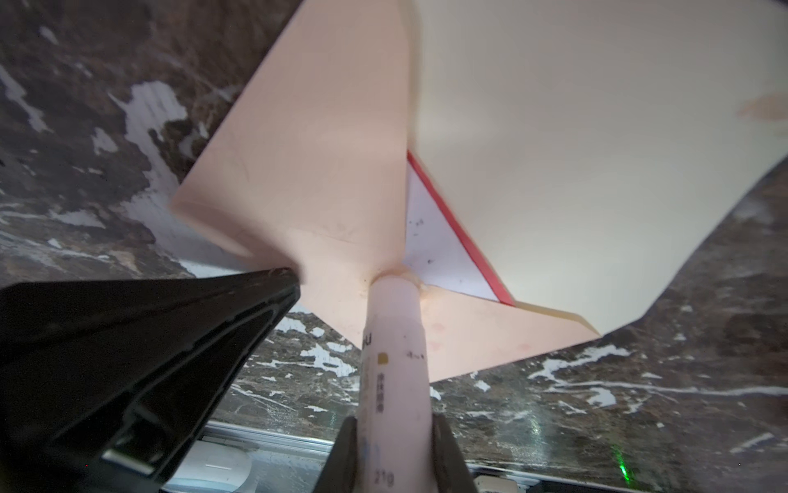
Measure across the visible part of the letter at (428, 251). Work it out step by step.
Physical span ≈ 2.7 cm
Edge pixels: (407, 266), (462, 228)
Apparent span = √((462 − 407)² + (266 − 228)²) = 67 px
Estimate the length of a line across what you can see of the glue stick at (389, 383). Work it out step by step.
Physical span ≈ 2.3 cm
Edge pixels: (360, 383), (429, 383)
Apparent span = 429 − 360 = 69 px
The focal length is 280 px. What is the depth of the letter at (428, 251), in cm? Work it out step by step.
Depth = focal length × physical span / apparent span = 280 × 2.7 / 67 = 11.3 cm
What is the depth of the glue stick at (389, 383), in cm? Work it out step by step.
Depth = focal length × physical span / apparent span = 280 × 2.3 / 69 = 9.3 cm
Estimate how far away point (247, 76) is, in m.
0.08
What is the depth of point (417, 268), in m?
0.11
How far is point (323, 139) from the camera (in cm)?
8.4
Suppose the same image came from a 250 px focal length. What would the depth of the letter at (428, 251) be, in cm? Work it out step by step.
Depth = focal length × physical span / apparent span = 250 × 2.7 / 67 = 10.1 cm
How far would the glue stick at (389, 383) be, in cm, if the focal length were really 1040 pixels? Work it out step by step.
Depth = focal length × physical span / apparent span = 1040 × 2.3 / 69 = 34.7 cm
